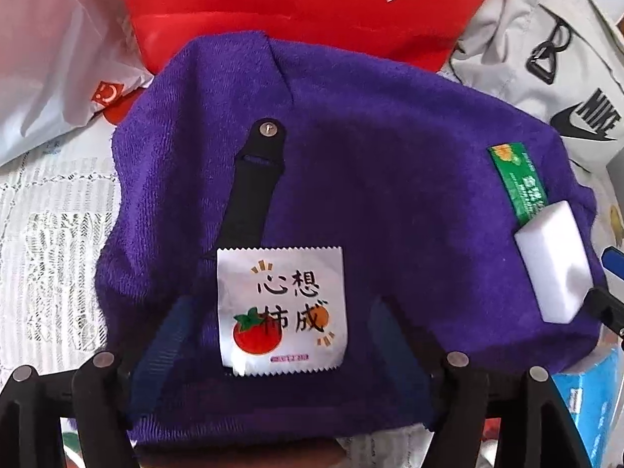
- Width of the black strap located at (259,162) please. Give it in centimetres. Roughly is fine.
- About 2 centimetres.
